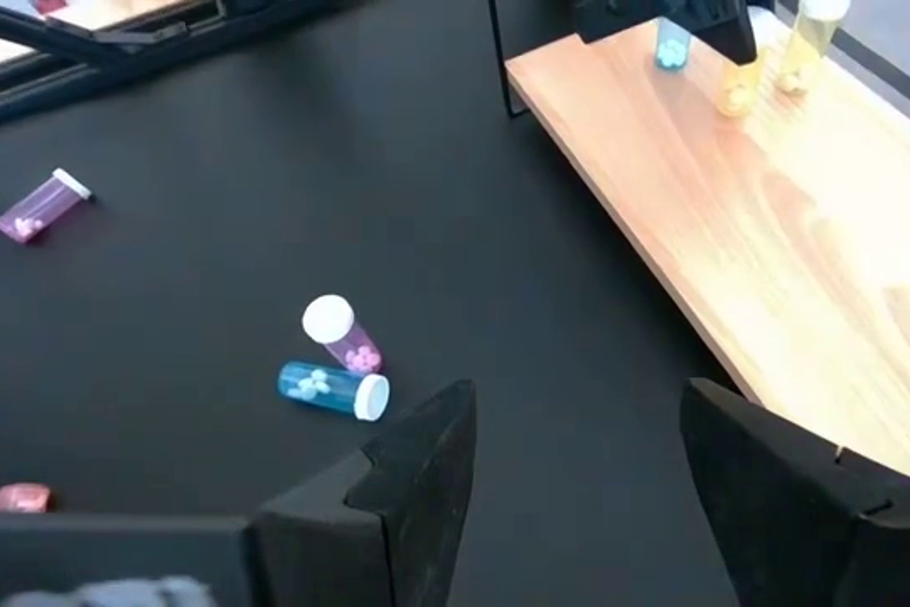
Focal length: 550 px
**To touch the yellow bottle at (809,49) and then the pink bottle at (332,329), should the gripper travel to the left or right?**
left

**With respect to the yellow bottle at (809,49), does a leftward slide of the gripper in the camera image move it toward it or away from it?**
away from it

